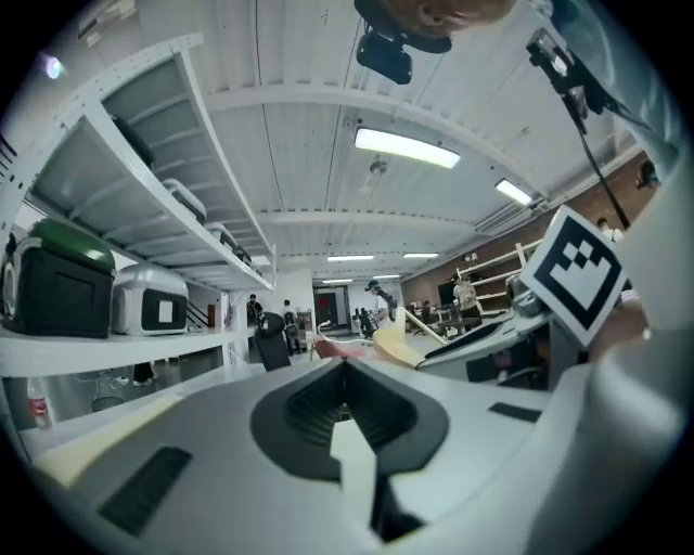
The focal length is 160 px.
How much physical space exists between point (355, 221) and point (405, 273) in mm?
3231

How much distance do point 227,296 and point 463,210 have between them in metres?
4.443

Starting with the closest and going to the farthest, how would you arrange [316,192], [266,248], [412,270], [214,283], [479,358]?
1. [479,358]
2. [214,283]
3. [266,248]
4. [316,192]
5. [412,270]

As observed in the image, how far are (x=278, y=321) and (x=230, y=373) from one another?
2.377 feet

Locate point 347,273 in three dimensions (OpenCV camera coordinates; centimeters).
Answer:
(5.6, -15.9, 526.3)

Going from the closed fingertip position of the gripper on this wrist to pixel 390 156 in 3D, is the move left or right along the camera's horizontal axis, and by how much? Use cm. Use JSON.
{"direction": "right", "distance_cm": 55.8}

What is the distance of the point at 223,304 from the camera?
64.31 inches

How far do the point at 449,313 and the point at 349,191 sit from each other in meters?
4.953

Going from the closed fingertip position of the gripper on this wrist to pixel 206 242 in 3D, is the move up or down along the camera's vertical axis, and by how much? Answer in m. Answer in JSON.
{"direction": "up", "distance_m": 0.203}

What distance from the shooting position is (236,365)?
4.750ft

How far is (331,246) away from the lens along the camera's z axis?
4221 mm

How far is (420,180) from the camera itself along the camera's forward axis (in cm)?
213.9

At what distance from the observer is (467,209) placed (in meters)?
2.895

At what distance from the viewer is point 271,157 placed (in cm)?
156.0

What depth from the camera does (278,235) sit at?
3.325 meters

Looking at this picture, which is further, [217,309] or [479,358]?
[217,309]

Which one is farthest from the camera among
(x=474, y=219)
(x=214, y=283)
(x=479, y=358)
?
(x=474, y=219)

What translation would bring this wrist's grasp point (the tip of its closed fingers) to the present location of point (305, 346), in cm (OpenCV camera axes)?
(-123.4, 200.2, 455.4)

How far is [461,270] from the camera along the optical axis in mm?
4373

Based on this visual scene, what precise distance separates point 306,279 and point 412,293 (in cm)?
368.1

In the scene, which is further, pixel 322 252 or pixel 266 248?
pixel 322 252

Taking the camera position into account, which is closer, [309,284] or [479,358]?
[479,358]

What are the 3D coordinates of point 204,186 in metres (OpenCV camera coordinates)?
(-0.836, -0.544, 0.710)

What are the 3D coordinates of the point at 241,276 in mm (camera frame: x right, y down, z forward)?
(-779, -12, 1099)

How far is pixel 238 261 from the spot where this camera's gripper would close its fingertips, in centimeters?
99.8

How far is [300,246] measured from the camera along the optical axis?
4.002 m

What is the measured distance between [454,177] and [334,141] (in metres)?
1.902
